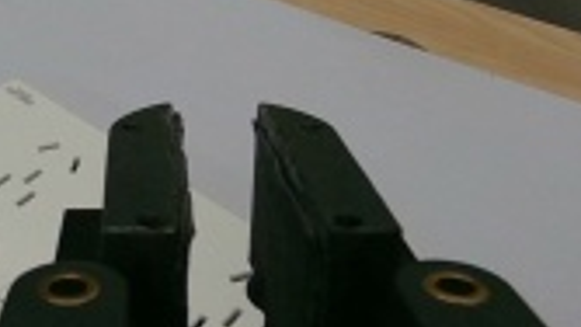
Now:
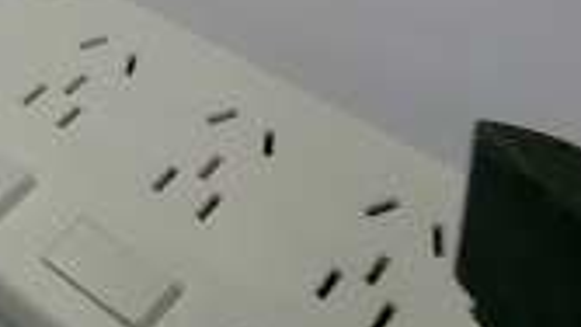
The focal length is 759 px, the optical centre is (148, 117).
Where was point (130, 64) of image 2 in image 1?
[74, 164]
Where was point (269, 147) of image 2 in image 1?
hidden
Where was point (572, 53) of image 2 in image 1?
[410, 183]
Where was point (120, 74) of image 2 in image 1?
[66, 171]
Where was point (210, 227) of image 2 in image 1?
hidden
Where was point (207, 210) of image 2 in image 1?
hidden
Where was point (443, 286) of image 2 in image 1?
out of view
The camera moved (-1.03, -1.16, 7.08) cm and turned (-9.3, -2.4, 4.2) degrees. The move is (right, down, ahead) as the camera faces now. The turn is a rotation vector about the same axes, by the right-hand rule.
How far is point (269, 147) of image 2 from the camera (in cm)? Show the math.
Match in image 1: hidden, so can't triangulate
Estimated depth ~ 18.3 cm
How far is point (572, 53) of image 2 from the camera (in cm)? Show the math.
Match in image 1: (410, 183)
Lens distortion: small
Without the rotation = (410, 183) rotated by (9.3, 2.4, -4.2) degrees = (446, 39)
Shift in x = 446 - 572 = -126 px
Pixels from centre = 446 - 148 = 298 px
Depth = (focal length * move right - pixels from centre * move ahead) / shift = (759 * (-1.03) - 298 * 7.08) / (-126) = (-781.77 - 2109.84) / (-126) = -2891.61 / (-126) = 22.9 cm
